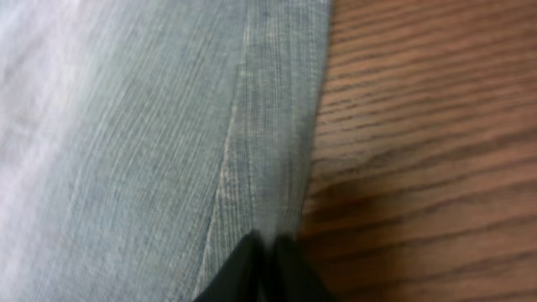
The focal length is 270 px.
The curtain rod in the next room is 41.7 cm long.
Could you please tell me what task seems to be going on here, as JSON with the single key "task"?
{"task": "handling or folding a piece of fabric"}
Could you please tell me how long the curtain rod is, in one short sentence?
The curtain rod is 41.7 cm long.
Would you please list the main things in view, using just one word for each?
Cloth, table, gripper
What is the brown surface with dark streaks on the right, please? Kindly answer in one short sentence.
It is a wooden surface, probably a tabletop.
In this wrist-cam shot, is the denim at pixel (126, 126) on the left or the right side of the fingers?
left
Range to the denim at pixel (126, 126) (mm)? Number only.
118
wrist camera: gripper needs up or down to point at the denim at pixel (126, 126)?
up
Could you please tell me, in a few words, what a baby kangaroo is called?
A joey
